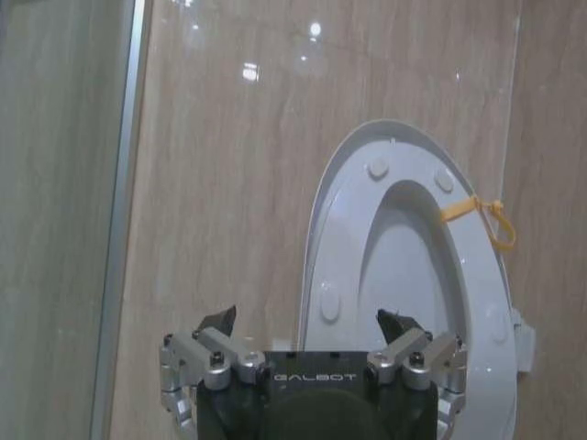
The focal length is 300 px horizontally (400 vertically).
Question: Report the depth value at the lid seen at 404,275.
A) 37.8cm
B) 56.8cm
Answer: B) 56.8cm

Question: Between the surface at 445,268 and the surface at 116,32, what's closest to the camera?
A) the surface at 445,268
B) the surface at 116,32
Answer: A) the surface at 445,268

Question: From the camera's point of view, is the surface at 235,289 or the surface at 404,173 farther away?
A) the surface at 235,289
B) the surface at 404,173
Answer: A) the surface at 235,289

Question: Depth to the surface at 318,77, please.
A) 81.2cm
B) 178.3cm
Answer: A) 81.2cm

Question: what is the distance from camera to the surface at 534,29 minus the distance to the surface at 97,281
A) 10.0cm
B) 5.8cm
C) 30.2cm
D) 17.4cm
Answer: D) 17.4cm

